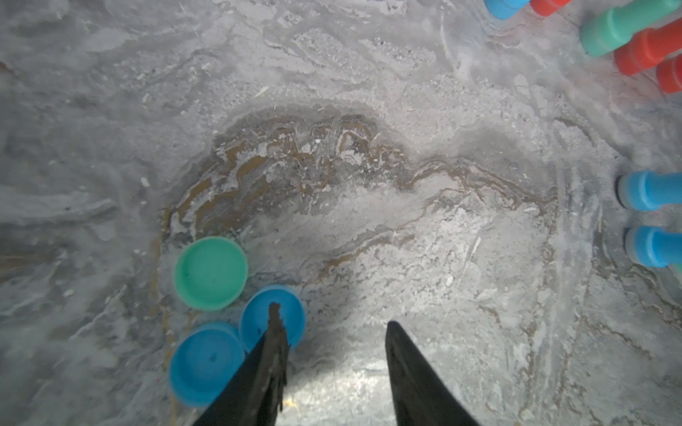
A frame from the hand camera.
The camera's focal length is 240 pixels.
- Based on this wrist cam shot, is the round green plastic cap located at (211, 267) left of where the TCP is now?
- yes
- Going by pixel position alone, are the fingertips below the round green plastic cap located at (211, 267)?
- yes
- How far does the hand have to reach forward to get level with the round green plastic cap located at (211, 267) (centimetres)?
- approx. 1.2 centimetres
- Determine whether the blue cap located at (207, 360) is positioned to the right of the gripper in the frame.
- no
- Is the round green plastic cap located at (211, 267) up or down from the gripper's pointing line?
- up
